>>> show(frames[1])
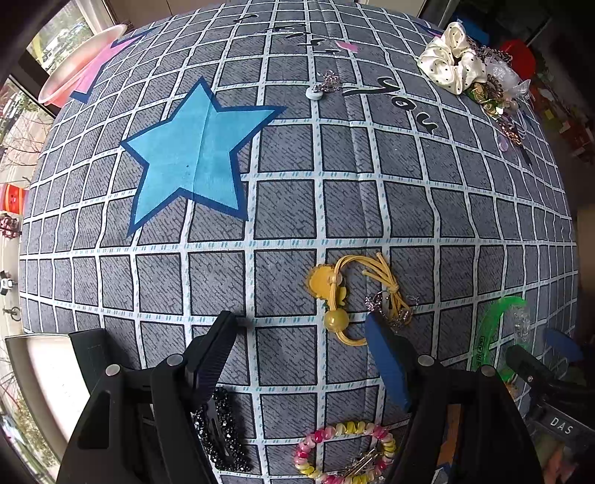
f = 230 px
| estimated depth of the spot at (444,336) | 13.0 cm. |
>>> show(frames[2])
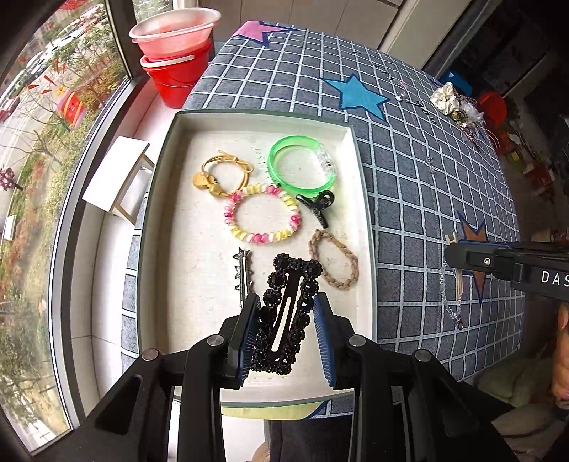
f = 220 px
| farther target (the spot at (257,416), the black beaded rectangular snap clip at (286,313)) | The spot at (257,416). |
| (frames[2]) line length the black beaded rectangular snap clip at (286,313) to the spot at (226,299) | 9.8 cm. |
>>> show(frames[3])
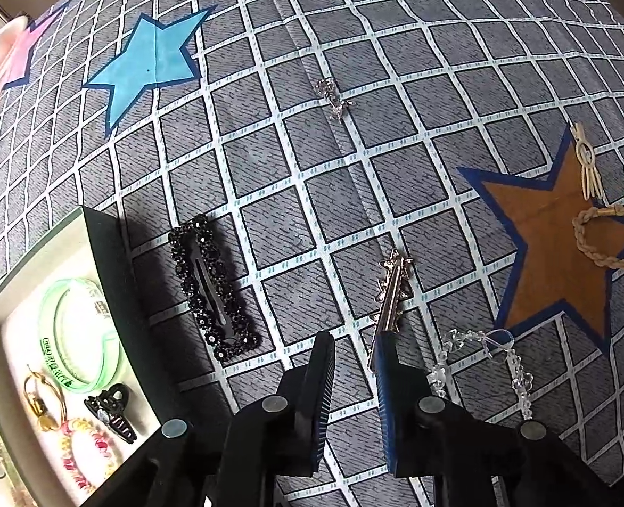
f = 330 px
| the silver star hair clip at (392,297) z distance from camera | 16.8 cm. |
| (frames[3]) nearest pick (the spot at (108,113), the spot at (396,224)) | The spot at (396,224). |
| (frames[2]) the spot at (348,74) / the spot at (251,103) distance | 22.1 cm. |
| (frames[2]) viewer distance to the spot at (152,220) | 17.9 cm. |
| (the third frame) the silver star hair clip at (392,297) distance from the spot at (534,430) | 11.5 cm. |
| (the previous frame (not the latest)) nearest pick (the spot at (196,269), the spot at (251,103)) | The spot at (196,269). |
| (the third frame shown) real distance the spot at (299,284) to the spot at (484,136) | 14.6 cm. |
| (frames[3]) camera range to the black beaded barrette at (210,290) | 17.6 cm. |
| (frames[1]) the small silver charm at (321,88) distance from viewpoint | 14.4 cm. |
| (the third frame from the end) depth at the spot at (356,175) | 13.8 cm. |
